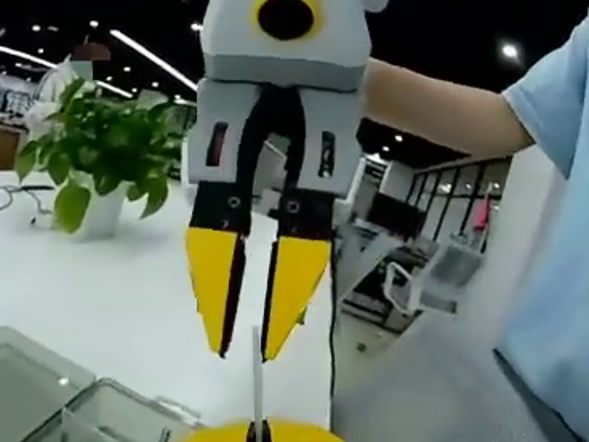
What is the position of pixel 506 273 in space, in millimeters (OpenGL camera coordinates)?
(1530, -308, -2059)

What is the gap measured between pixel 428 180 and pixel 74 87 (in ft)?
20.893

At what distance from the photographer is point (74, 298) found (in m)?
0.354

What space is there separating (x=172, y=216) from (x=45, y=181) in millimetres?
457

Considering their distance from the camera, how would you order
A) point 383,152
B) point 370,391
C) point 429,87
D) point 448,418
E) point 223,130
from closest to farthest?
point 223,130
point 448,418
point 429,87
point 370,391
point 383,152

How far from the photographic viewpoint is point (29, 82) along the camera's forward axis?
3720 millimetres

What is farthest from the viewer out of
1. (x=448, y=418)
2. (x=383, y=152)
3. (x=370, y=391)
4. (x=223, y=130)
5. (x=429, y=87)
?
(x=383, y=152)

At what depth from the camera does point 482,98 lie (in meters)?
0.313

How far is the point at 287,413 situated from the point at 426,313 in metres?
0.190

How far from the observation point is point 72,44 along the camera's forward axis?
387.8 cm

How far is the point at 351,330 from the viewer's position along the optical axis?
2.693 meters

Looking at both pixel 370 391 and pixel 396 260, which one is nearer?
pixel 370 391

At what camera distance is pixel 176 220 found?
3.294 feet

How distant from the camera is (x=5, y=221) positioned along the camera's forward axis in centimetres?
48.3

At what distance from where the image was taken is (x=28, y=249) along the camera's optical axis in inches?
16.66

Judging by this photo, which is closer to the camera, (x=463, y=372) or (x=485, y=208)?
(x=463, y=372)

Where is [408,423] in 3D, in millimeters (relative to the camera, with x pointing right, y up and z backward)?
(113, -183, -262)

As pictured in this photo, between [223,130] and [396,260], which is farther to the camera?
[396,260]

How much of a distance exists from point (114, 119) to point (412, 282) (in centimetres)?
225.2

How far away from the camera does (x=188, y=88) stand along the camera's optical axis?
5037 millimetres

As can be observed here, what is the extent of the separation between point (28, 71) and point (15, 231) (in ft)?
17.639

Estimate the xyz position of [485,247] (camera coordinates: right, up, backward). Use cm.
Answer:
(160.5, -16.3, -250.1)

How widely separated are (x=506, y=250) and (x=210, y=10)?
265.9cm
